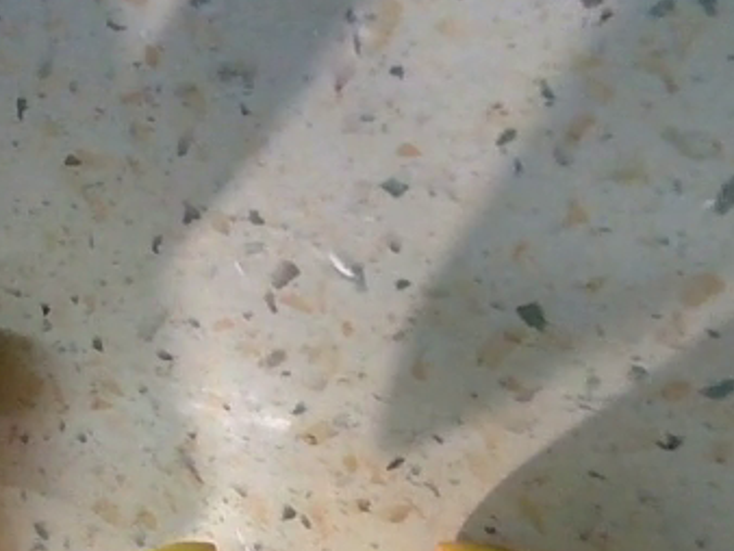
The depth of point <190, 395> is 0.099 m.
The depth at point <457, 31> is 0.077 m.
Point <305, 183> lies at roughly 0.087 m from the camera.
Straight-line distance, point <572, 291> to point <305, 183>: 0.028 m.
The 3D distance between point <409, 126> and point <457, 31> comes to 0.010 m.
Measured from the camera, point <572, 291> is 0.080 m away.
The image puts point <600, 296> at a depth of 0.079 m.
